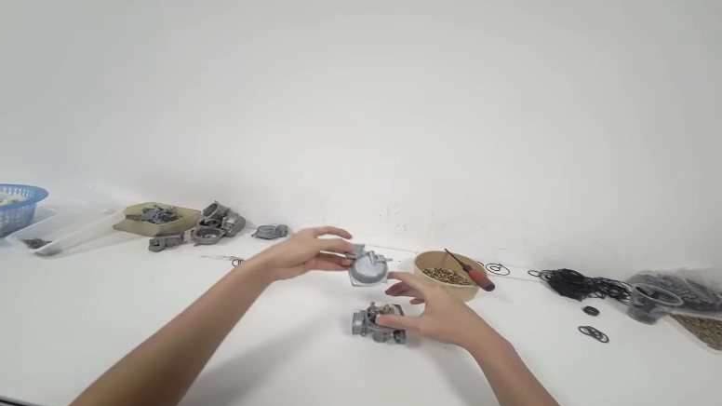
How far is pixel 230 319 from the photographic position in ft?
1.123

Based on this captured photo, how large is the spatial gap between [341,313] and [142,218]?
1.825ft

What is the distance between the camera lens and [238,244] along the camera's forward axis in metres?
0.713

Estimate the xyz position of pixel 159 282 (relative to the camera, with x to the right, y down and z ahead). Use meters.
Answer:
(-0.407, 0.212, 0.621)

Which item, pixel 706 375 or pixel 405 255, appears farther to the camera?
pixel 405 255

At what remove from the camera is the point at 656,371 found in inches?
16.89

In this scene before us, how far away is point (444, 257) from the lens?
65.9cm

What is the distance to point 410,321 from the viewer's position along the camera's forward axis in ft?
1.213

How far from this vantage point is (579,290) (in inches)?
23.13

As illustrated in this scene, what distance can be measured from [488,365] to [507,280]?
37.9cm

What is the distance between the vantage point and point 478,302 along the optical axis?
562 millimetres

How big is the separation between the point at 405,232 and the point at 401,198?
4.46 inches

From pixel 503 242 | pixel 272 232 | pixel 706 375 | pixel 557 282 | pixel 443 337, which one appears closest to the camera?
pixel 443 337

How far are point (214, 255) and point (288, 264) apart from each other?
360mm

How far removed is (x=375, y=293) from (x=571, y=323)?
0.354 meters

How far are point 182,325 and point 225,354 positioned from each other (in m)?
0.144

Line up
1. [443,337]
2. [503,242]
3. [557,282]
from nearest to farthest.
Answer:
[443,337]
[557,282]
[503,242]

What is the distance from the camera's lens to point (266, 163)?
3.591ft

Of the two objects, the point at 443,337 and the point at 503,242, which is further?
the point at 503,242

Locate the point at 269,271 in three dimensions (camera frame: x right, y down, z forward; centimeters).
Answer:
(-11.2, 11.0, 37.1)

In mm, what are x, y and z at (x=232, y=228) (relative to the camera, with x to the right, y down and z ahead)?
(-320, 84, 753)

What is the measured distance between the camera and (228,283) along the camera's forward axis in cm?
34.2
